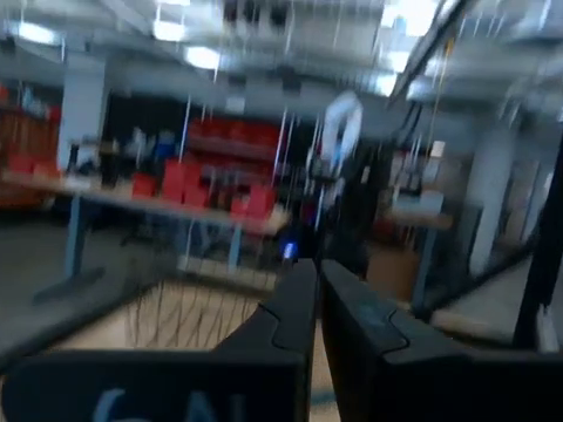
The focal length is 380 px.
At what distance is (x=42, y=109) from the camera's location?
15.262 ft

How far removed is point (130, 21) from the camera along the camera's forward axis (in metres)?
4.281

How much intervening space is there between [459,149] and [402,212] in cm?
182.6

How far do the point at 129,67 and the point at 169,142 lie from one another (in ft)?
3.535

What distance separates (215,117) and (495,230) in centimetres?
341.1

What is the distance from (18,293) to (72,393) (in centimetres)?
328.9

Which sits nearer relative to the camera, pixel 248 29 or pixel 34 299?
pixel 34 299

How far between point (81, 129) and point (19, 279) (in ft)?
8.294

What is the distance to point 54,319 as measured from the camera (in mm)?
2414

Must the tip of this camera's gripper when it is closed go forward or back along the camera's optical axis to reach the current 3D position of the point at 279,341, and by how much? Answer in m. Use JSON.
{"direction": "back", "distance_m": 0.048}

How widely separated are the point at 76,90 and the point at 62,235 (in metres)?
1.842

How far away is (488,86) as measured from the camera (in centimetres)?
373.2

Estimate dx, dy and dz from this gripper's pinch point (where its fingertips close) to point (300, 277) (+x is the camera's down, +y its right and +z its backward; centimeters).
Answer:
(-0.4, -0.7, 1.7)

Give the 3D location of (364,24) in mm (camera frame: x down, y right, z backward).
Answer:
(-1879, 831, -3799)

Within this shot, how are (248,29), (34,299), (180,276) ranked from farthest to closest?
(248,29), (34,299), (180,276)

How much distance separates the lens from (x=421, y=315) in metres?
0.741

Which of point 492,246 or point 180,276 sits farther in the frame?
point 492,246

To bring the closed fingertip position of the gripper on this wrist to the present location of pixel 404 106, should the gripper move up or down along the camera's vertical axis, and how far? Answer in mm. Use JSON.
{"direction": "up", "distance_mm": 1156}

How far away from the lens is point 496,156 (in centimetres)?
385.9

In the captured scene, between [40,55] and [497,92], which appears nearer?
[497,92]

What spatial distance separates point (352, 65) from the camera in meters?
4.206

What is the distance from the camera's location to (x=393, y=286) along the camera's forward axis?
8.178 ft

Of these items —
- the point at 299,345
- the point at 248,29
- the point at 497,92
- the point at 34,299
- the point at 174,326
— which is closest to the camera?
the point at 299,345

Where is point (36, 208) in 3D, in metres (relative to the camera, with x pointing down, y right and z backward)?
(-0.036, -3.110, -4.827)

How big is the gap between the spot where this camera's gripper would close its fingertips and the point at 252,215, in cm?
232.6

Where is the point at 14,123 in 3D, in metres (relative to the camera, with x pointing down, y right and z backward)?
(-0.964, -2.946, -4.194)

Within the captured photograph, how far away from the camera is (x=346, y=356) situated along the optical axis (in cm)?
7.9
